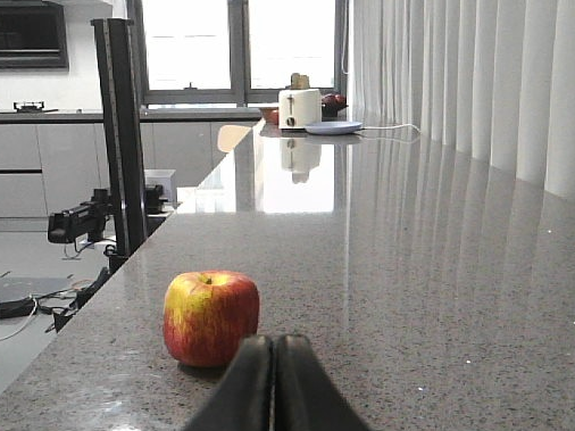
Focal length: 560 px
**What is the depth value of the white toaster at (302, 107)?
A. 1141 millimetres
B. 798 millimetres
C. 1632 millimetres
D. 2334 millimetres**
D

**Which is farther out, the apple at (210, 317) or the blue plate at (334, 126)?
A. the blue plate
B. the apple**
A

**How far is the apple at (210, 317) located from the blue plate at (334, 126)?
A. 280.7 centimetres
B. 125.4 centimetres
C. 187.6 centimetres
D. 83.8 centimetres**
C

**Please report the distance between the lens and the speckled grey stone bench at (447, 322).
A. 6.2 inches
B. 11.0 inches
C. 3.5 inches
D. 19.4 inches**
D

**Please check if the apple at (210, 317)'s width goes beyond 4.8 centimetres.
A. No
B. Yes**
B

